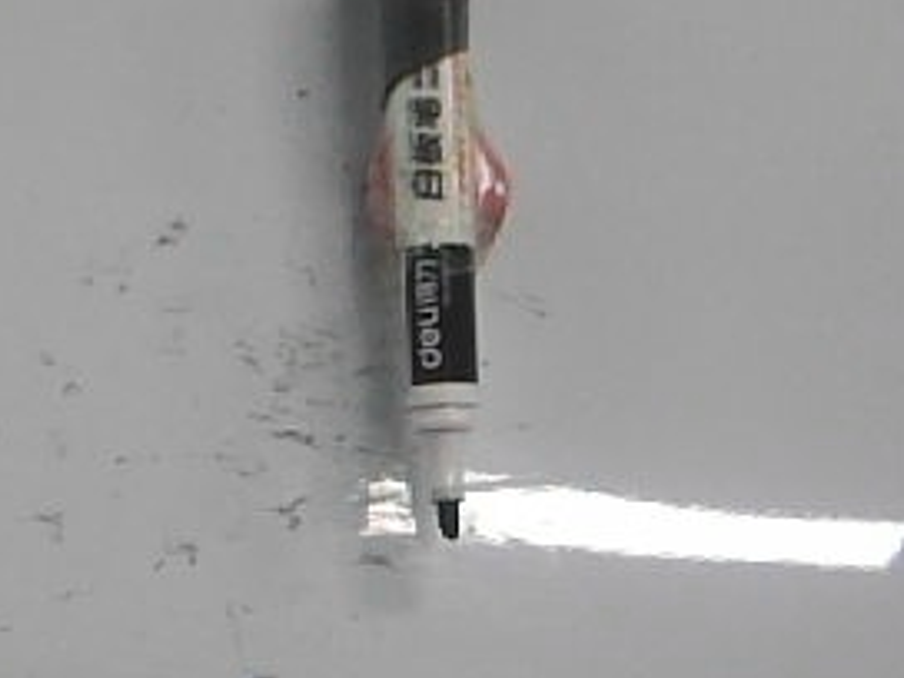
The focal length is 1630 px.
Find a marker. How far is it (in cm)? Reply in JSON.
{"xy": [437, 184], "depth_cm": 31.9}
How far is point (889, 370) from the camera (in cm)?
34.4
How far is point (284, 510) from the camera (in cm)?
34.3
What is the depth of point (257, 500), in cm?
34.3
